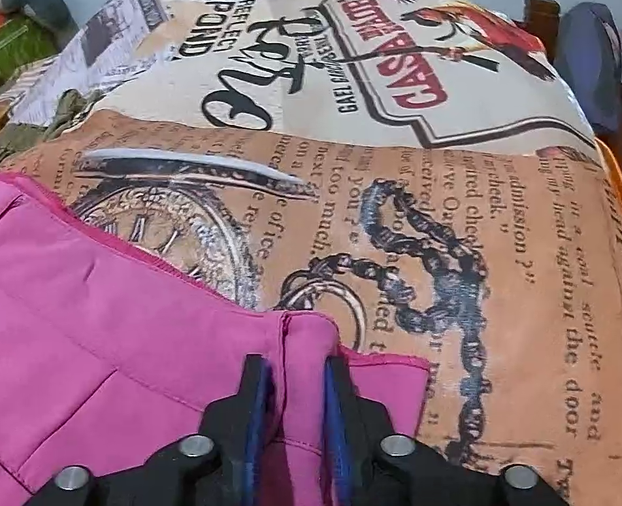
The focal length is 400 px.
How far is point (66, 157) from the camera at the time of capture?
20.2 cm

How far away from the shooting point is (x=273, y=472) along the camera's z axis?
9.4 cm

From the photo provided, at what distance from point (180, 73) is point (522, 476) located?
335mm

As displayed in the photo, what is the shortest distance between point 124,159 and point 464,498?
213mm

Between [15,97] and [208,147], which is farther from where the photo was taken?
[15,97]

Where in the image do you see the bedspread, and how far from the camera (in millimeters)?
[530,243], 159 millimeters

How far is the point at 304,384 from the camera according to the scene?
113mm

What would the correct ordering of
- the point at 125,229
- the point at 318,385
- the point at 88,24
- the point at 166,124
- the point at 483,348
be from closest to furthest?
the point at 318,385 < the point at 483,348 < the point at 125,229 < the point at 166,124 < the point at 88,24

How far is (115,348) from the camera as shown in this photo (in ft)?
0.41

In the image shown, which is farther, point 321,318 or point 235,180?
point 235,180

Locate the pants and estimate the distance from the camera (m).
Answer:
(53,361), 0.119 m

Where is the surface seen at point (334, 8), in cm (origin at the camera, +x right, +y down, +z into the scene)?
(2.9, -27.1, 38.9)

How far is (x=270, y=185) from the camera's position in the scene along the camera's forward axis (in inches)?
7.70

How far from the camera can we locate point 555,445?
10.9 cm

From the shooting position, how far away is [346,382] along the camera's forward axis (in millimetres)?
98

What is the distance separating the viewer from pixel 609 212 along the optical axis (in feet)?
0.59

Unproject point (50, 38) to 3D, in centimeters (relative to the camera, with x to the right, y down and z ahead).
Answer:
(-109.4, -94.1, 127.9)

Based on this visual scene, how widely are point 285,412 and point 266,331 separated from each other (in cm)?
3.0

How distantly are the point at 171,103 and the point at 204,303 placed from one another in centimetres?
18.6
